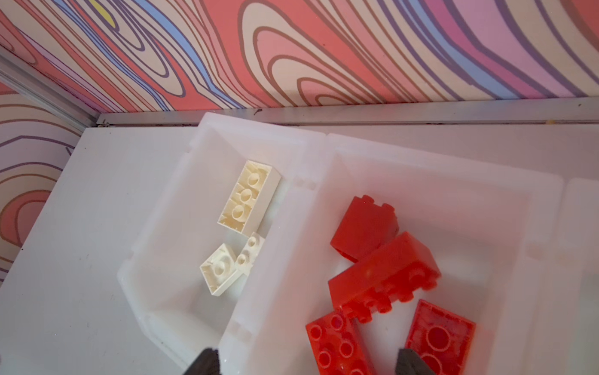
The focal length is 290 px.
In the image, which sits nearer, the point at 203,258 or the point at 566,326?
the point at 566,326

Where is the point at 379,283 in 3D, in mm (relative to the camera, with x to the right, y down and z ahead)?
(50, 56, 178)

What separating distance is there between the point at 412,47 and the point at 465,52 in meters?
0.040

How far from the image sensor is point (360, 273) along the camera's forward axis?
18.6cm

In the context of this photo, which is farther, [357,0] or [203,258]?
[203,258]

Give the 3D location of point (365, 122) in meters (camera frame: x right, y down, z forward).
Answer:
(0.069, -0.062, 0.302)

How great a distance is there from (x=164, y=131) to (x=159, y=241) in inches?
9.01

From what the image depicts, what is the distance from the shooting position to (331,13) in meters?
0.243

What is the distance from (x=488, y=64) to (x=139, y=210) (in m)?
0.401

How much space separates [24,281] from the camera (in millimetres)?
414

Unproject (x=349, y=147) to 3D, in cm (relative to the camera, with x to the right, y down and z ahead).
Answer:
(3.1, -2.3, 18.3)

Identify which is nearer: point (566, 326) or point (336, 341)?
point (566, 326)

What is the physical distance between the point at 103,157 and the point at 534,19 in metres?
0.537

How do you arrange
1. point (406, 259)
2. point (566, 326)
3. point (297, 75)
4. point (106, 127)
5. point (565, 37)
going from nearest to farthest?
point (566, 326)
point (406, 259)
point (565, 37)
point (297, 75)
point (106, 127)

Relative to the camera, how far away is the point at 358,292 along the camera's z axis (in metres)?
0.180

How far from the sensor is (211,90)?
386 millimetres

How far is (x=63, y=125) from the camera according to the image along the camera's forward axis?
21.34 inches

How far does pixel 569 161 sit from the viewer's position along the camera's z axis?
201 millimetres

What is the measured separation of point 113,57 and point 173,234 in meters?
0.279

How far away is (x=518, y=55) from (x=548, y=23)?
0.084ft

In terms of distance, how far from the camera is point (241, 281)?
0.858ft

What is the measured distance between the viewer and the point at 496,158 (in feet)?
0.734

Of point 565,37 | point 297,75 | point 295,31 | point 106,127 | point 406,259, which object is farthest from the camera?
point 106,127
